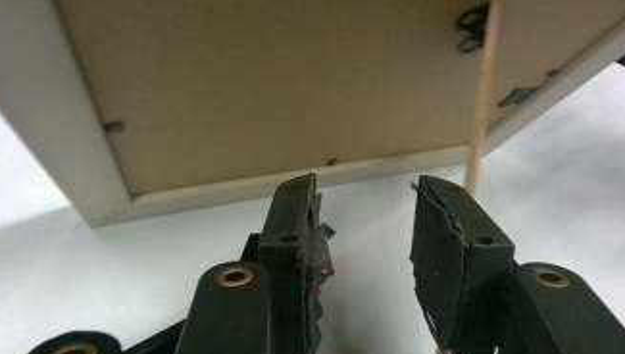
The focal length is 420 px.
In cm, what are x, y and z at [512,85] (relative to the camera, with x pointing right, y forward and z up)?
(10.0, 20.7, 4.6)

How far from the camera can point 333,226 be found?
9.33 inches

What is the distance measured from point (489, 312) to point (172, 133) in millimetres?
133

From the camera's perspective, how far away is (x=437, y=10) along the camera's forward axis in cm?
14.0

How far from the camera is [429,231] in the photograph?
0.309 feet

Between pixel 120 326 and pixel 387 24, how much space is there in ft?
0.539

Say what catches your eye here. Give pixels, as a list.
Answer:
- leg [481, 112]

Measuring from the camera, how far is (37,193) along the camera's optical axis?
22.8 cm

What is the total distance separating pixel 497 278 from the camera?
7.5cm

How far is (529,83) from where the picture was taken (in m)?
0.209

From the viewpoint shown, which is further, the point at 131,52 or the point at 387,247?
the point at 387,247

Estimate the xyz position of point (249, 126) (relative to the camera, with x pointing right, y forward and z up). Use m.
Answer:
(-0.026, 0.178, 0.021)

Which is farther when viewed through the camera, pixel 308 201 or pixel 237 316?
pixel 308 201

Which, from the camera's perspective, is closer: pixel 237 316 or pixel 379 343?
pixel 237 316

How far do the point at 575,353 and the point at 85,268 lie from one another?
206 millimetres

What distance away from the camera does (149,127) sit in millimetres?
158

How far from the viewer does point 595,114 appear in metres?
0.368

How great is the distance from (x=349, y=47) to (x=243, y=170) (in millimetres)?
94
